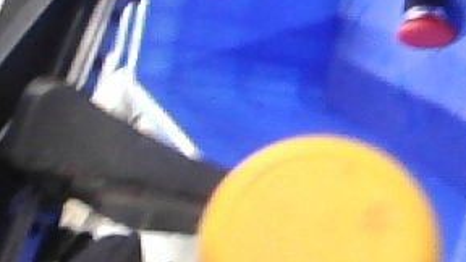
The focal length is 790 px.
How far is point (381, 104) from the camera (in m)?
0.583
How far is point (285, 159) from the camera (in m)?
0.136
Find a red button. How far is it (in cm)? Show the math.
Position in the image: (429, 31)
Edges: (398, 31), (455, 31)
Size in the image = 455 - 398 = 57 px
Physical size ~ 3.7 cm
Distance = focal length * physical size / size in the image = 790 * 3.7 / 57 = 51.3 cm
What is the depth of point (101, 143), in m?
0.183
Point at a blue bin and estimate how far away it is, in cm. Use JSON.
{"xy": [261, 39], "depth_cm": 63.1}
